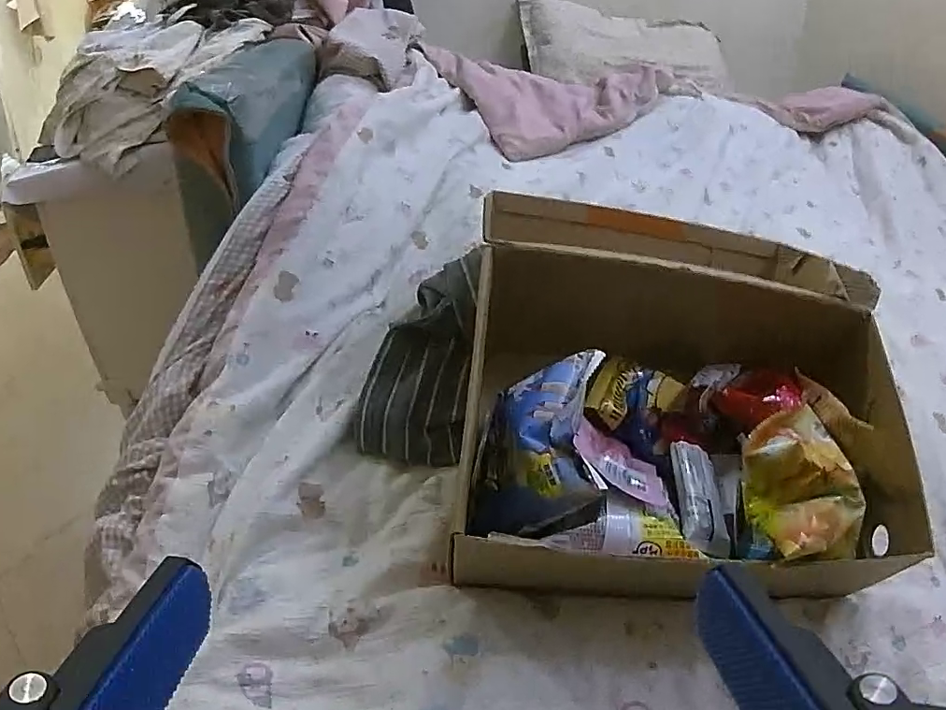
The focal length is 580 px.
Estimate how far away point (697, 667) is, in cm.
27.8
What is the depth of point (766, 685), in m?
0.077
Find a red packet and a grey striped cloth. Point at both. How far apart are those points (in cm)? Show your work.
Red packet: at (756, 393), depth ≈ 33.8 cm
Grey striped cloth: at (420, 380), depth ≈ 39.1 cm
Gap across the image ≈ 22.0 cm
Depth gap = 39.1 - 33.8 = 5.3 cm
Total distance = √(gap across the image² + depth gap²) = √(22.0² + 5.3²) = 22.6 cm
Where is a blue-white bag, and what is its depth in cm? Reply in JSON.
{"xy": [542, 426], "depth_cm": 28.7}
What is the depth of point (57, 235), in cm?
72.7
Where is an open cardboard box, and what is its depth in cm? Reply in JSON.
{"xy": [680, 304], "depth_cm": 35.4}
